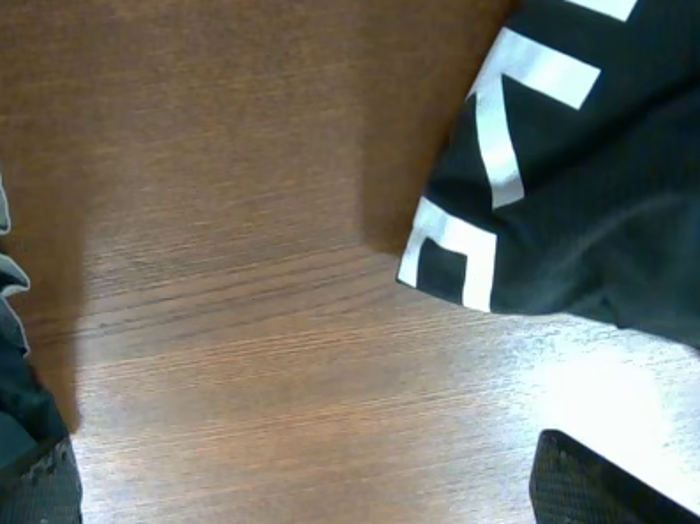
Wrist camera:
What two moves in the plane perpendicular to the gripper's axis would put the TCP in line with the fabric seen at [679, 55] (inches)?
Right 5.9 inches, then up 1.8 inches

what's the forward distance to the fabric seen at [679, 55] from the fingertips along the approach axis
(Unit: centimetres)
About 17.4 centimetres

